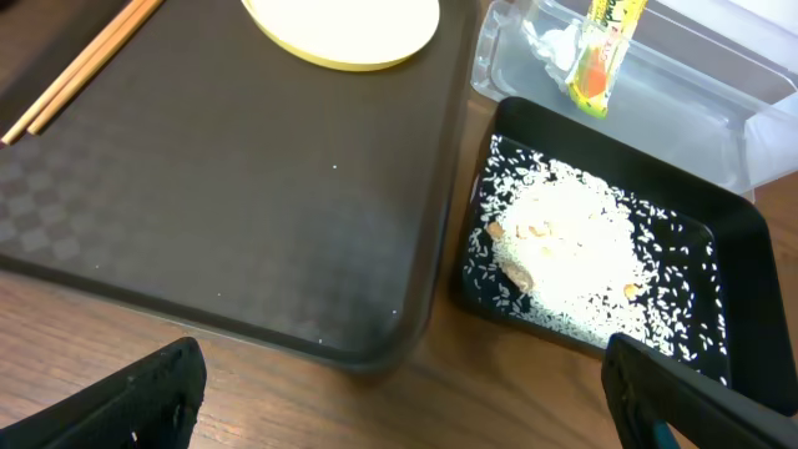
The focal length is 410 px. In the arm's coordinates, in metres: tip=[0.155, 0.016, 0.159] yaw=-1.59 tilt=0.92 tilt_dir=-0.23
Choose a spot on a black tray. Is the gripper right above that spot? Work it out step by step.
Black tray: pixel (226, 193)
Spot straight below the gripper: (321, 402)
Offset right in the picture ≈ -0.078 m
Offset up in the picture ≈ 0.131 m
Picture right, in the arm's axes = (cos(yaw), sin(yaw)) = (cos(-1.59), sin(-1.59)) = (-0.019, -1.000)
Picture up, in the arm's axes = (-sin(yaw), cos(yaw)) = (1.000, -0.019)
Move = offset right * picture right + offset up * picture up = -0.078 * (-0.019, -1.000) + 0.131 * (1.000, -0.019) = (0.132, 0.076) m
Target = tip + move = (0.155, 0.016) + (0.132, 0.076) = (0.287, 0.092) m
Length of the move = sqrt(0.132^2 + 0.076^2) = 0.152 m
Lined up (within 0.02 m)? 0.152 >= 0.02, so no
